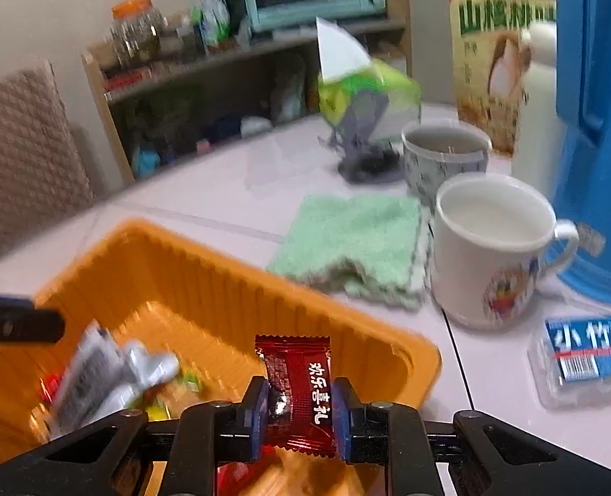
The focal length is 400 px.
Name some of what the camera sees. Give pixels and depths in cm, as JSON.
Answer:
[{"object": "orange tray", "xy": [415, 354], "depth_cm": 18.9}, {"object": "red candy wrapper", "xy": [301, 386], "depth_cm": 13.6}]

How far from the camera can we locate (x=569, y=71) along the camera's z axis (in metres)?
0.20

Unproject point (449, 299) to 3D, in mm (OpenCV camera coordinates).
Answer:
(102, 35, 271)

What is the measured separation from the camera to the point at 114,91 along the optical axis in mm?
796

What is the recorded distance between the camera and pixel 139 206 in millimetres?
476

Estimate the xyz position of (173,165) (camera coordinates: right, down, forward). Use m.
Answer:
(-0.188, -0.121, 0.551)

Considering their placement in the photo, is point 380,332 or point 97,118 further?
point 97,118

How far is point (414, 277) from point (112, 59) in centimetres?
104.9

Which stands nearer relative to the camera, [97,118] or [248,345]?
[248,345]

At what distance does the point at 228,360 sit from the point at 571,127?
0.30 metres

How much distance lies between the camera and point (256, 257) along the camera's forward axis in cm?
37.0

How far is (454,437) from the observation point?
0.264 ft

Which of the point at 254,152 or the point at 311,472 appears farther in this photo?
the point at 254,152

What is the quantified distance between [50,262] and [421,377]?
43.1cm

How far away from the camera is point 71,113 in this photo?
107.4 centimetres

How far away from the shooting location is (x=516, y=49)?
0.37m

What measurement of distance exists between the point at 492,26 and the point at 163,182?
45.3cm

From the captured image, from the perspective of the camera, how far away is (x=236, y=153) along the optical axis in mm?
550
